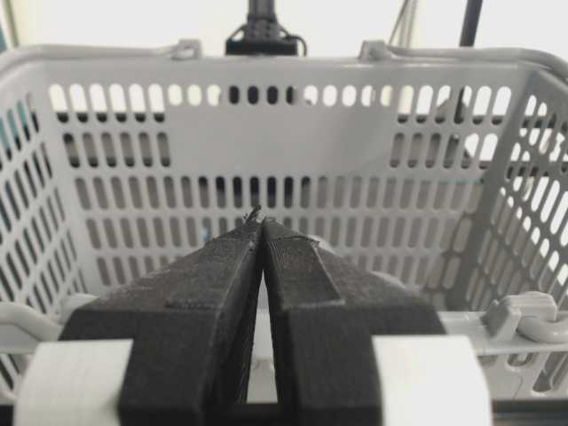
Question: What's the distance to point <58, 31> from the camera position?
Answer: Approximately 114.6 cm.

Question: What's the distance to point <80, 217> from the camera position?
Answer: Approximately 54.0 cm.

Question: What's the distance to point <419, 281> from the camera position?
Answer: Approximately 58.9 cm.

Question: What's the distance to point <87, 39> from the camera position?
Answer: Approximately 115.6 cm.

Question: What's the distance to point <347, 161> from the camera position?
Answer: Approximately 52.0 cm.

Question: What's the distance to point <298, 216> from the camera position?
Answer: Approximately 54.7 cm.

